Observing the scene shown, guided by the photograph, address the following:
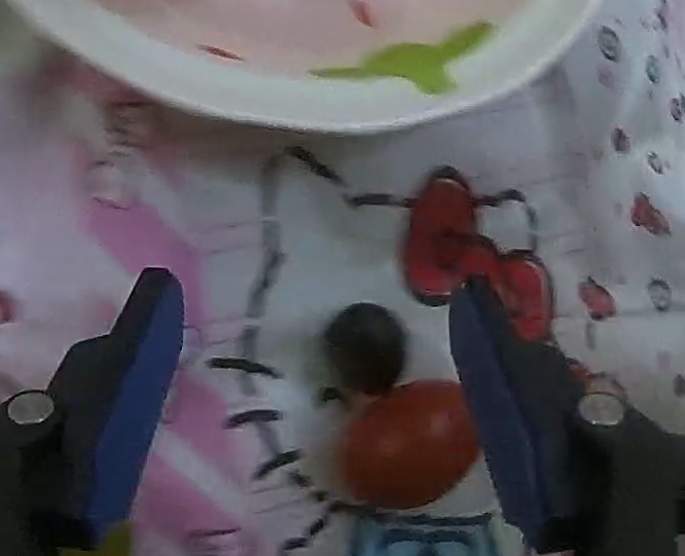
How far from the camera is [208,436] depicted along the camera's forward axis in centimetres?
15.5

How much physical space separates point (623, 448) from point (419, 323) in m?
0.097

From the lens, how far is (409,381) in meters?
0.169

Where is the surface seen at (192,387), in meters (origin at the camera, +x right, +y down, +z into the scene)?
(-0.037, 0.029, 0.156)

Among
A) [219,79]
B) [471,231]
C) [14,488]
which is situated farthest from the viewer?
[471,231]

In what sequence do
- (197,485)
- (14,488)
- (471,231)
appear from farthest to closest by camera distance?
1. (471,231)
2. (197,485)
3. (14,488)

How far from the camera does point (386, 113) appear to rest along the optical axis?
0.137 m

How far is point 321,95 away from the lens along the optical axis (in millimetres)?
135

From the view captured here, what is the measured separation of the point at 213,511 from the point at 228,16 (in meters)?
0.125

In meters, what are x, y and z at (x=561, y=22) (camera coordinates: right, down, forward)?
(0.059, -0.065, 0.151)

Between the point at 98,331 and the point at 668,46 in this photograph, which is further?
the point at 668,46

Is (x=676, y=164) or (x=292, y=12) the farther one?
(x=676, y=164)

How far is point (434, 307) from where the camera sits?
0.173 m

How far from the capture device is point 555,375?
0.094m

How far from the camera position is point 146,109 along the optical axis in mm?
144

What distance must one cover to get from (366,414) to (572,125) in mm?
104

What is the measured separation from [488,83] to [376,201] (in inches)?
1.71

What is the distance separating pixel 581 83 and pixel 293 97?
0.098 meters

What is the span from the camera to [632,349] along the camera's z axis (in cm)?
18.3

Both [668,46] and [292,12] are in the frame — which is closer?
[292,12]

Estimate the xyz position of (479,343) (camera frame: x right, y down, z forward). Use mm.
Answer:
(23, 12, 108)

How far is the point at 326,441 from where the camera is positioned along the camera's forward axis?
0.531ft

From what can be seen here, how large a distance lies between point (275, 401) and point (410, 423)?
0.117ft
